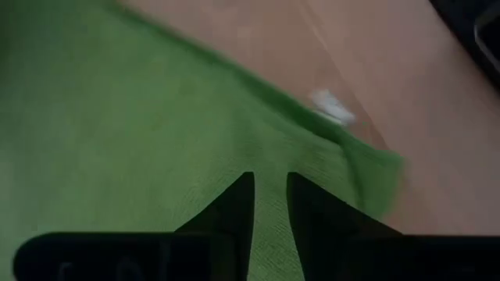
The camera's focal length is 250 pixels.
- How far does the green towel located at (139,121) lie from the point of view of this shot?
- 0.142 m
- how far to strafe and how far to raise or lower to aim at the green towel located at (139,121)
- left by 0.074 m, up by 0.019 m
